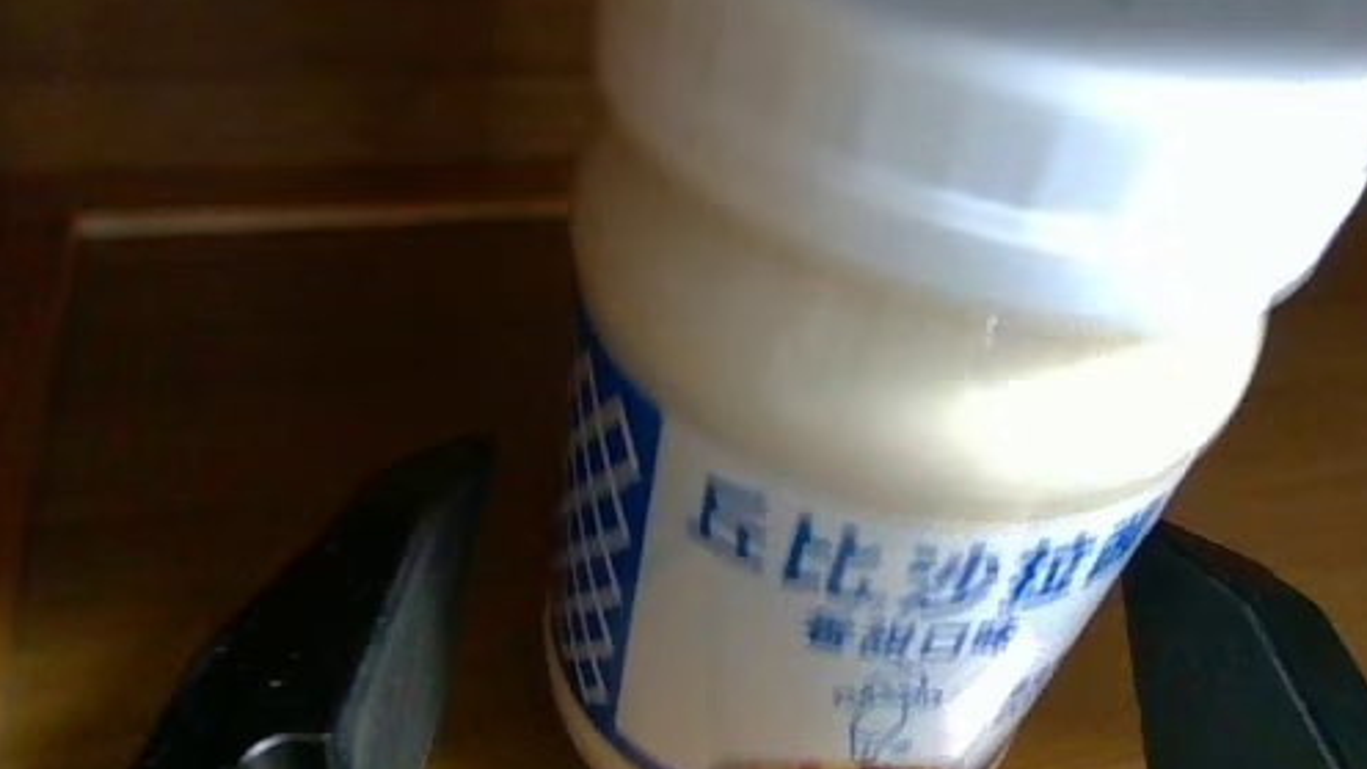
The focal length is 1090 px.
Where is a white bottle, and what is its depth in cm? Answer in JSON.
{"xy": [839, 423], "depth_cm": 7.4}
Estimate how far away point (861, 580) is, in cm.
8.4
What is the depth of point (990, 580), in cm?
8.4
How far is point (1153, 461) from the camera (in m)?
0.081
